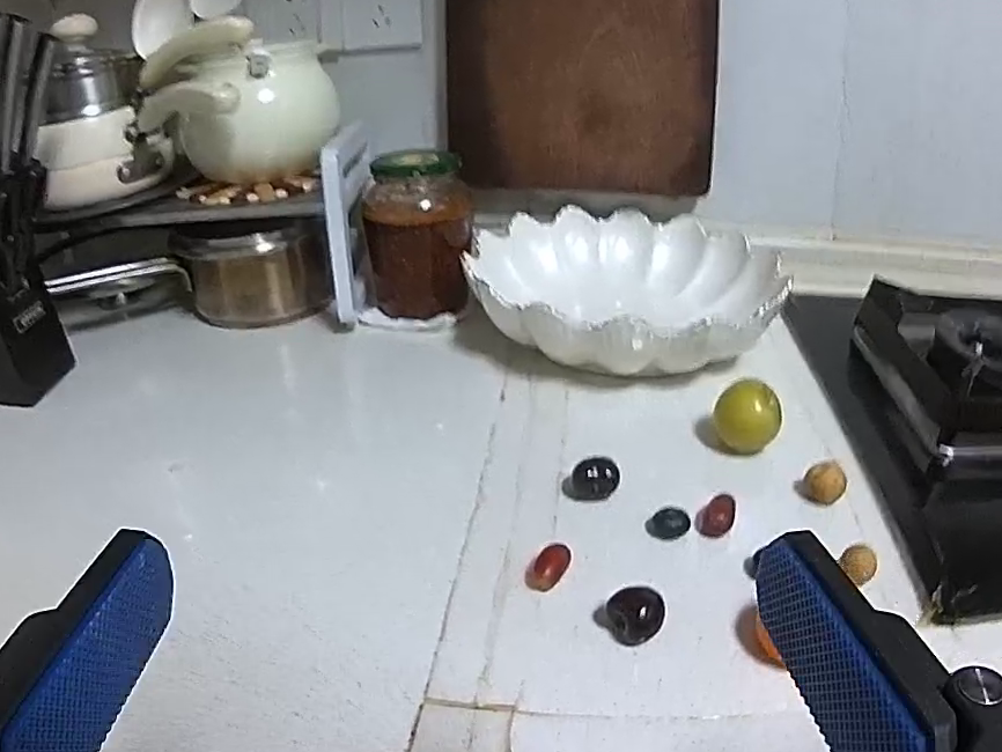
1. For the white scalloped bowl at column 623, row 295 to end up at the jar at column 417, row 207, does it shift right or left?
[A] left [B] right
A
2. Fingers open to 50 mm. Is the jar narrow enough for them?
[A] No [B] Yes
A
